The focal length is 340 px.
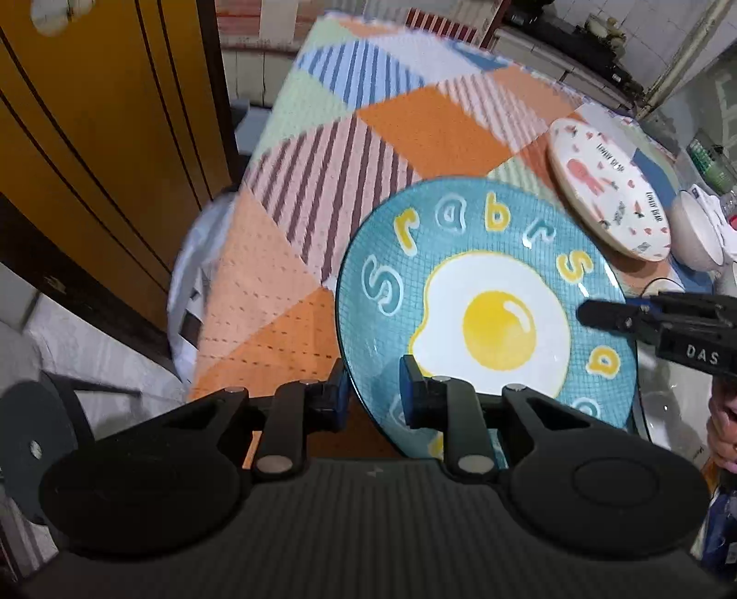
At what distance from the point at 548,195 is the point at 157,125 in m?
0.45

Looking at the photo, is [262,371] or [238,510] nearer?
[238,510]

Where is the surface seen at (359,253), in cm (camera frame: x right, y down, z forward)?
(-0.6, -1.6, 17.3)

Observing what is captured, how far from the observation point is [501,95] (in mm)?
371

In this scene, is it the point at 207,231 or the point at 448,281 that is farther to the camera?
the point at 207,231

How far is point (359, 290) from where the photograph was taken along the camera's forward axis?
0.555ft

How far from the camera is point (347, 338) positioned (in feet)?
0.50

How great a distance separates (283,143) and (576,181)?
298 millimetres

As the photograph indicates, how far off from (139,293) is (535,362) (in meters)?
0.41

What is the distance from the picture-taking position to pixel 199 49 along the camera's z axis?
324mm

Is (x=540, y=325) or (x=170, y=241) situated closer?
(x=540, y=325)

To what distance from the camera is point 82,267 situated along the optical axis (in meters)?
0.23

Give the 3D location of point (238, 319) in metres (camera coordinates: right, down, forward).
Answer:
(-0.077, 0.020, 0.188)

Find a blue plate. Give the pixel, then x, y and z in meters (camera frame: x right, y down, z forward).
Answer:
(488, 300), at (0.069, 0.009, 0.196)

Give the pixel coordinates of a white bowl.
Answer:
(696, 231)

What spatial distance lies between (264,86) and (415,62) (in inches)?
42.69

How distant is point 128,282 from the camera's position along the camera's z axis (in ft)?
1.04

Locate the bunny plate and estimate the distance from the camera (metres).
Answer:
(608, 194), 0.325 metres

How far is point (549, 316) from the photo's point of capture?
196 millimetres

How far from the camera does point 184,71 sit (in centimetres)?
32.2

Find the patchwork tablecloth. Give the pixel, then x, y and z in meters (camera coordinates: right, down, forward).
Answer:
(406,134), at (0.030, -0.135, 0.287)
